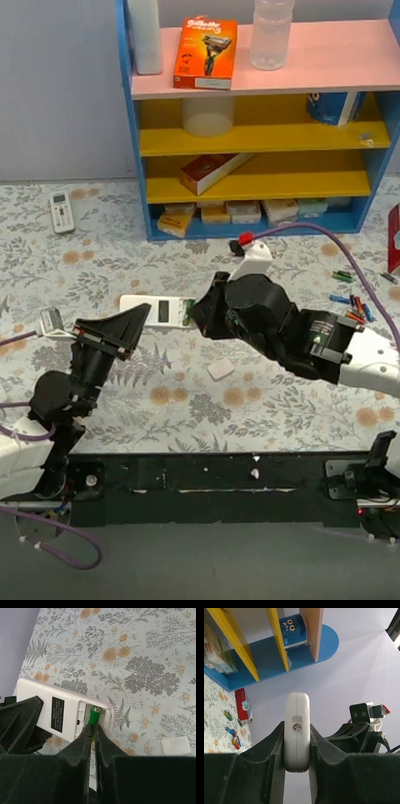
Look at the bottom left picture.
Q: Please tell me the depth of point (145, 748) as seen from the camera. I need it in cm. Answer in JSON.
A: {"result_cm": 34.2}
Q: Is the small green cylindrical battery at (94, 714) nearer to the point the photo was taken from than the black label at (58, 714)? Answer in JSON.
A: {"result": true}
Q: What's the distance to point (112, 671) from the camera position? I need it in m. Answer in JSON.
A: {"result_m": 0.413}
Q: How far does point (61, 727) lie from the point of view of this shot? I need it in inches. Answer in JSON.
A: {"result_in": 6.7}
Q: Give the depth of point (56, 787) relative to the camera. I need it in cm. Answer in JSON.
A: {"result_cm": 3.7}
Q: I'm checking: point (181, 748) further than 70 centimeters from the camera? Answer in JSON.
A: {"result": false}
